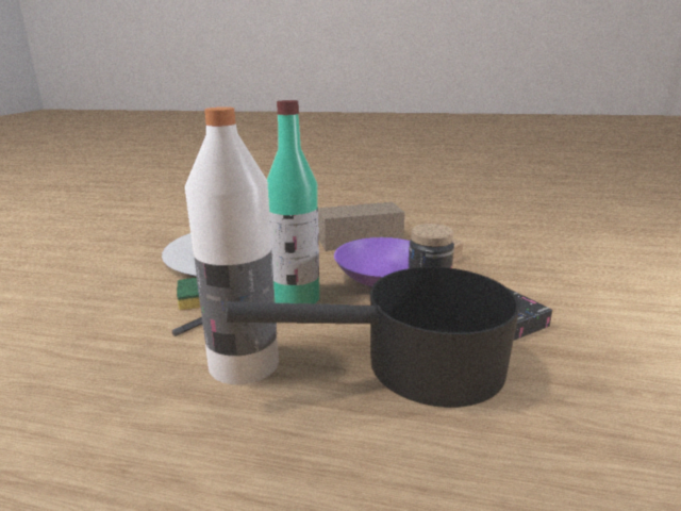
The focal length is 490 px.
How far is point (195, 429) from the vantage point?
51.1 centimetres

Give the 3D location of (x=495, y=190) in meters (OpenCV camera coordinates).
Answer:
(0.424, -0.180, 1.370)

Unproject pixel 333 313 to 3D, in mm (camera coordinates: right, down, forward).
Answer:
(-8, 63, 537)

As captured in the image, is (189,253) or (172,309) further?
(189,253)

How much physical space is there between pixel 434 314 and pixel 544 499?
285 millimetres

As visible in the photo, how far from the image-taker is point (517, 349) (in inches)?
25.57

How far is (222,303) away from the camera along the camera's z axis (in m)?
0.539

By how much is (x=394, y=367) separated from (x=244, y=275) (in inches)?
7.74

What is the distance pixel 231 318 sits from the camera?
501 mm

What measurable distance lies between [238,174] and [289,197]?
188 mm

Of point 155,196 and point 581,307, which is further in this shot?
point 155,196

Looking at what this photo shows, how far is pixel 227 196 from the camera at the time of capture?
492 millimetres

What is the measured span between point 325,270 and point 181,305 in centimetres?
25.9

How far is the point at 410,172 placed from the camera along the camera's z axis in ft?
5.134

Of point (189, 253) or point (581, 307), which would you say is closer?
point (581, 307)

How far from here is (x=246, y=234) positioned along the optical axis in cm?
51.5

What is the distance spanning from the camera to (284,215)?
2.274 ft
